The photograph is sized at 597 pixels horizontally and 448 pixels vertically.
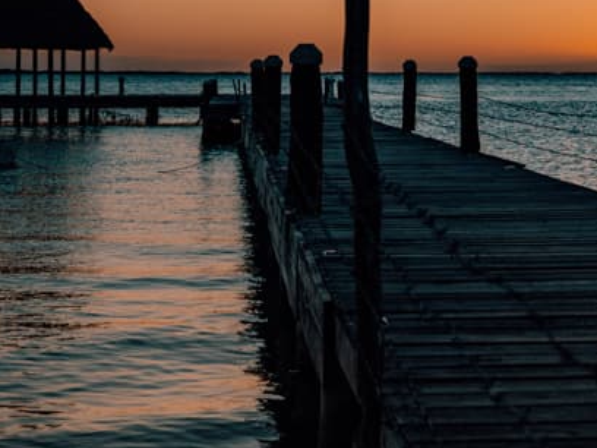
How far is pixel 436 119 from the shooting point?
66.4 metres

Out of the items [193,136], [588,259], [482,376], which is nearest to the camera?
[482,376]

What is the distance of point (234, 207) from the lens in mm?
24565

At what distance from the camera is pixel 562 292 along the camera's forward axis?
23.1 feet

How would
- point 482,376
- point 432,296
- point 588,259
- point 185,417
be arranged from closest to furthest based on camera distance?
point 482,376
point 432,296
point 588,259
point 185,417

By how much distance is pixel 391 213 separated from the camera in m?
10.7

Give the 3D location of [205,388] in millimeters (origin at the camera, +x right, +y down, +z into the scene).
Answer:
(-738, 1325, 10678)

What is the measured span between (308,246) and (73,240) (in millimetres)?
11444

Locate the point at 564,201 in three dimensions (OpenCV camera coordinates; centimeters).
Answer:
(241, -20, 1161)

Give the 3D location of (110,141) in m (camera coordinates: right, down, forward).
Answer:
(-6.19, -2.76, 43.81)

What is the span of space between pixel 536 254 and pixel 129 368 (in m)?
4.15

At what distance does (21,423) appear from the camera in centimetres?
947

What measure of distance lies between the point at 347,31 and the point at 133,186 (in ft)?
72.7

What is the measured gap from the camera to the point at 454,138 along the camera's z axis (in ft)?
139

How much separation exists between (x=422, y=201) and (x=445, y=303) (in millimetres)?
4973

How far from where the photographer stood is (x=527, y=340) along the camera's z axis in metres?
5.79

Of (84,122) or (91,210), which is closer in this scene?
(91,210)

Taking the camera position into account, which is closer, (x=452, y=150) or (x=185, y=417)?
(x=185, y=417)

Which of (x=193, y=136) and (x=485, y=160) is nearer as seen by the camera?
(x=485, y=160)

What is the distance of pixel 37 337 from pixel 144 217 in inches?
398

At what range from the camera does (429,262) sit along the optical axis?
8.04 m

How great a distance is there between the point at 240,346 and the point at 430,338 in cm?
668

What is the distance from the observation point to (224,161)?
118 feet
